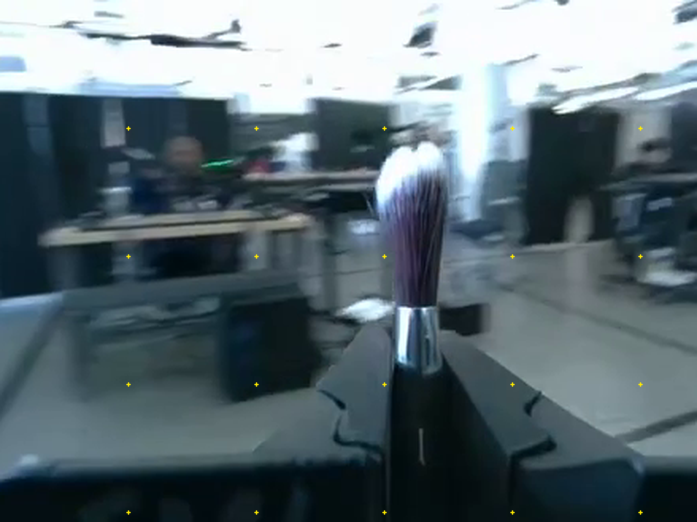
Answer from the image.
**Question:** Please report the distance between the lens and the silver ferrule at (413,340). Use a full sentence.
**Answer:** The depth of the silver ferrule at (413,340) is 0.1 m.

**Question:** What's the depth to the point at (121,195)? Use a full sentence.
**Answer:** The point at (121,195) lies at roughly 2.9 m from the camera.

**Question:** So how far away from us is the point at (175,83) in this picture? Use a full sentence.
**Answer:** Relative to the camera, the point at (175,83) sits at a depth of 4.1 m.

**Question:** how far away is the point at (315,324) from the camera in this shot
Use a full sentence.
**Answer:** By my estimate, the point at (315,324) is 2.5 m from the camera.

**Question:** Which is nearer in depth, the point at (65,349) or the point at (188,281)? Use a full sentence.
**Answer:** Between the point at (65,349) and the point at (188,281), the one that comes first in depth is the point at (188,281).

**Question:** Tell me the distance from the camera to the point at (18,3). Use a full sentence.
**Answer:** By my estimate, the point at (18,3) is 3.8 m from the camera.

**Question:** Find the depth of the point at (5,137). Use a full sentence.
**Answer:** In this image, the depth of the point at (5,137) is roughly 3.9 m.

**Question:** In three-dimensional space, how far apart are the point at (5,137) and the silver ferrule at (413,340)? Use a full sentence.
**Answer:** The distance of the point at (5,137) from the silver ferrule at (413,340) is about 4.7 m.

